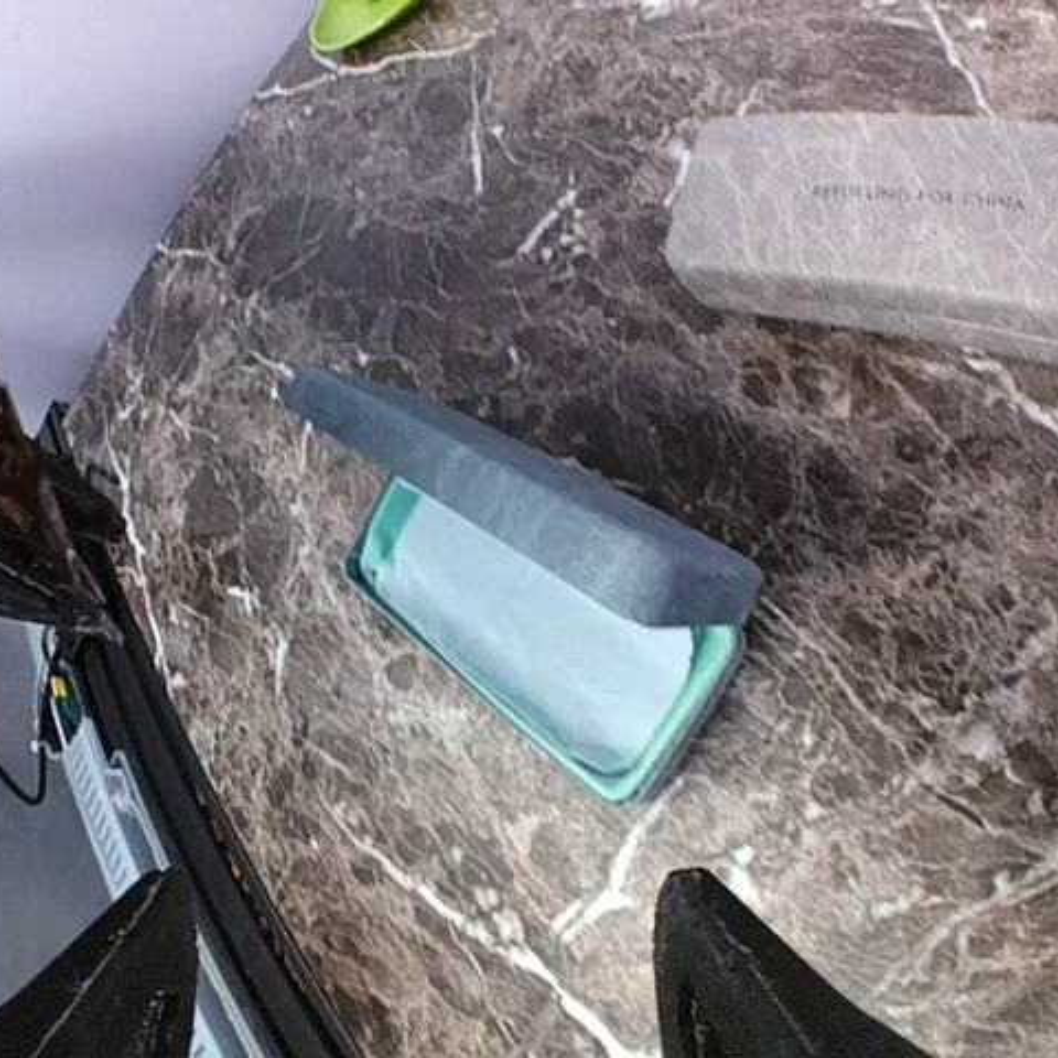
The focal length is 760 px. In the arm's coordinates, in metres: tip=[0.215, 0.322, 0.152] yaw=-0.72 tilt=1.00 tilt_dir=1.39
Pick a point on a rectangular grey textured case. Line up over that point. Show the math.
Rectangular grey textured case: pixel (979, 232)
Where the gripper would land: (735, 837)
Offset right in the image ≈ 0.110 m
Offset up in the image ≈ 0.147 m
Image right, in the arm's axes = (cos(yaw), sin(yaw)) = (cos(-0.72), sin(-0.72)) = (0.752, -0.659)
Image up, in the arm's axes = (-sin(yaw), cos(yaw)) = (0.659, 0.752)
Move = offset right × image right + offset up × image up = 0.110 × (0.752, -0.659) + 0.147 × (0.659, 0.752) = (0.180, 0.038) m
Goal = tip + move = (0.215, 0.322) + (0.180, 0.038) = (0.395, 0.360) m
Length of the move = √(0.180² + 0.038²) = 0.184 m
Already lined up (within 0.02 m)? 0.184 ≥ 0.02, so no
